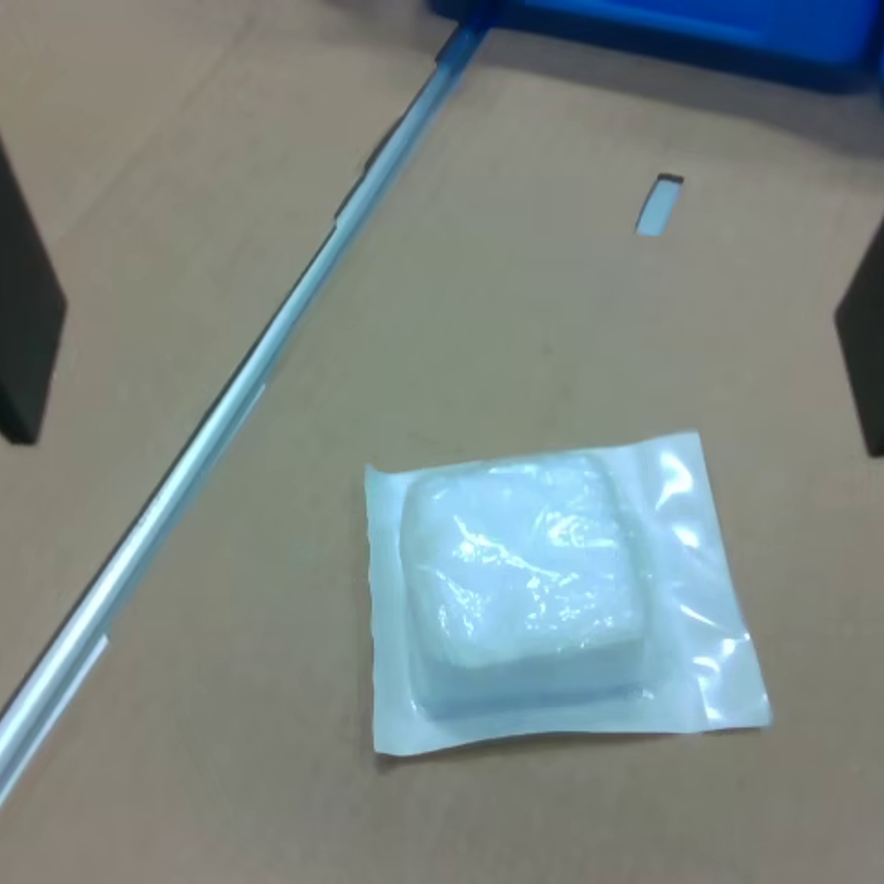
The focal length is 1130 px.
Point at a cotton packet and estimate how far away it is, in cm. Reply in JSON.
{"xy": [551, 590], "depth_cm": 24.0}
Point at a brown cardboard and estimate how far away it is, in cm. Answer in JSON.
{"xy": [500, 317], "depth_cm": 32.0}
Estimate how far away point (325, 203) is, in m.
0.350
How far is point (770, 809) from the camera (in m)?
0.238
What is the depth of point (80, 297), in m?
0.332
